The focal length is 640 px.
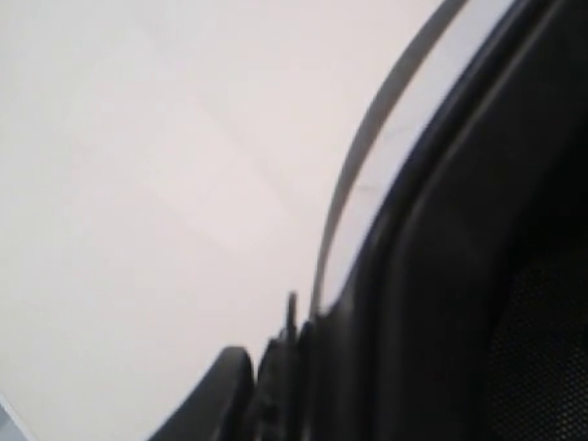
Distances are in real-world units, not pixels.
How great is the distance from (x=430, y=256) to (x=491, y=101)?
2.3cm

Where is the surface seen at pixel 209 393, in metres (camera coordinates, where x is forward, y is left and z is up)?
(0.096, 0.013, -0.026)

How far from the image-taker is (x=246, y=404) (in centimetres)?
9.9

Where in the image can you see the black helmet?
[529,261]

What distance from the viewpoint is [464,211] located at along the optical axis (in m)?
0.090

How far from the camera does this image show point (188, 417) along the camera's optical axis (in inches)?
3.54

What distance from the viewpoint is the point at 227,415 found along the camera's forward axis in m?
0.090

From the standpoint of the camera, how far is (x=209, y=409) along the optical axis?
3.61 inches

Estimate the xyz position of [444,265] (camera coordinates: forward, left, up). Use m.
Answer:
(0.091, -0.022, -0.007)

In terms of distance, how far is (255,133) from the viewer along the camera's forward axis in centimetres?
72.0

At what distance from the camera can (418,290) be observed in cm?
9.0

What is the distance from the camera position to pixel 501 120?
0.290 ft
